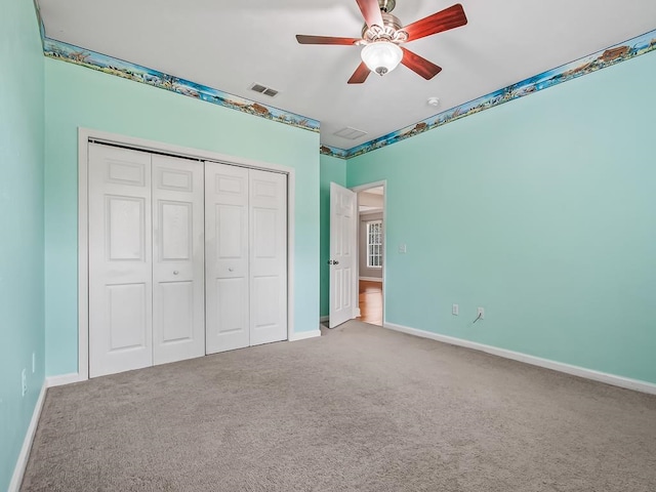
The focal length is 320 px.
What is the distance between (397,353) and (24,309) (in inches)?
119

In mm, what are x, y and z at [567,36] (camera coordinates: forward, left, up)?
(2510, -1868, 1636)

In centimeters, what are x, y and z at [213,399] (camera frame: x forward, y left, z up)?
(234, 83, -111)

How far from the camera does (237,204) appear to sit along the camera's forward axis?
3.56 meters

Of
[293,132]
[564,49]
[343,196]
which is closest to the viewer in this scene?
[564,49]

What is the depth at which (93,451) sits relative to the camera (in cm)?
172

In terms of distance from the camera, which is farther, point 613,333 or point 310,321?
point 310,321

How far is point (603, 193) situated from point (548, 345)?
144 centimetres

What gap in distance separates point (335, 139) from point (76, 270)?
3.58m

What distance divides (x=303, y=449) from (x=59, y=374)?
2165 mm

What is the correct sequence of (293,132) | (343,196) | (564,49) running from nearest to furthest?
(564,49) < (293,132) < (343,196)

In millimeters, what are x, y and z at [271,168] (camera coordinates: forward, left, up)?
(3779, 668, 909)

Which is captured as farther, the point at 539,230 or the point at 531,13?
the point at 539,230

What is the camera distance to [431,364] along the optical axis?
3092 mm

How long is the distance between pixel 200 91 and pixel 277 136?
93 cm

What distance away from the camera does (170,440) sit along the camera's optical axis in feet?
6.00

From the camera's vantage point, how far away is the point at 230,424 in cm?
199

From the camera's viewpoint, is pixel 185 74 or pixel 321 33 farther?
pixel 185 74

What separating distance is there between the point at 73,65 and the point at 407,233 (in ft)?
12.7

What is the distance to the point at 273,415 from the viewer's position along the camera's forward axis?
6.91ft

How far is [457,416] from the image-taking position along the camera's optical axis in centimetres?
211

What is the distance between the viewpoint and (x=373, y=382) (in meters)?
2.65

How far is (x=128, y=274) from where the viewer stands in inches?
114
